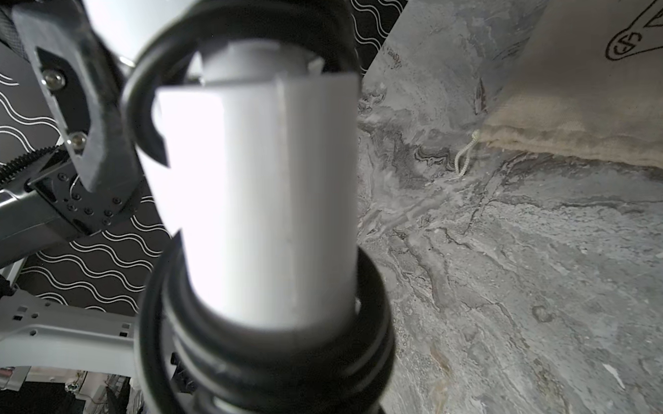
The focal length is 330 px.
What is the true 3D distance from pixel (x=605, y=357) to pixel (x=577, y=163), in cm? ~14.4 centimeters.
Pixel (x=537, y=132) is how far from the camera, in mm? ~343 millimeters.
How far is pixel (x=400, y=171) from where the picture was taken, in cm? ~46.9 centimeters.
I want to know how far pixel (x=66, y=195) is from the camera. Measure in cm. ~22.6 centimeters.
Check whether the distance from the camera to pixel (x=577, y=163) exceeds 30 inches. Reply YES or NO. NO.
